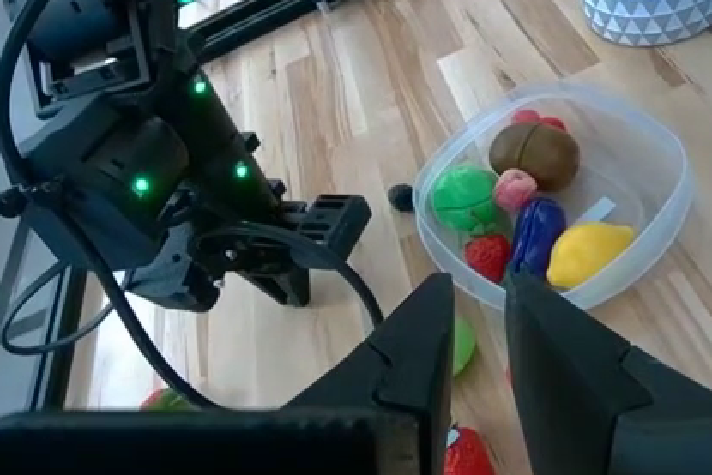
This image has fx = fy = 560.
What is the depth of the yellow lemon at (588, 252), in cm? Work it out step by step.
Actual size ≈ 3.0 cm
Opposite edges: (570, 229), (601, 268)
Size in the image = sqrt((601 - 570)^2 + (268 - 229)^2) = 50 px
Depth = focal length * actual size / size in the image = 560 * 3.0 / 50 = 33.6 cm
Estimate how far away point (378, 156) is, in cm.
51.1
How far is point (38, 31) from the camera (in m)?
0.26
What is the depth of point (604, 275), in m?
0.32
